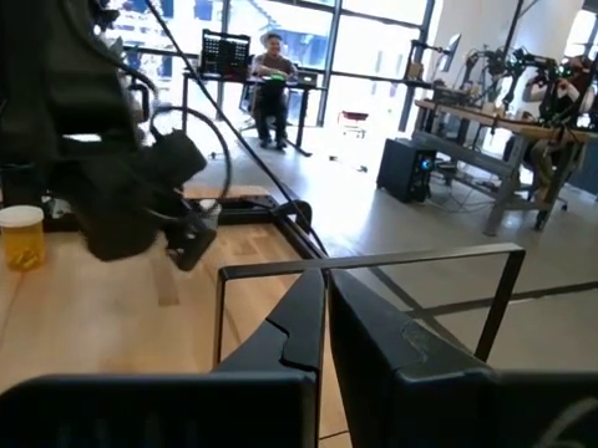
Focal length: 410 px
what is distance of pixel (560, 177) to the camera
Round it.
Pixel (560, 177) appears at a camera distance of 11 feet.
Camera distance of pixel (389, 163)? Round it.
The depth of pixel (389, 163) is 12 feet.
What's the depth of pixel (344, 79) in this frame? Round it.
The camera is separated from pixel (344, 79) by 15 feet.
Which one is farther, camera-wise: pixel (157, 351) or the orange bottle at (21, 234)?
Of pixel (157, 351) and the orange bottle at (21, 234), the more distant from the viewpoint is the orange bottle at (21, 234).
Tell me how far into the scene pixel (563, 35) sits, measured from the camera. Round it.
Pixel (563, 35) sits 11 feet from the camera.
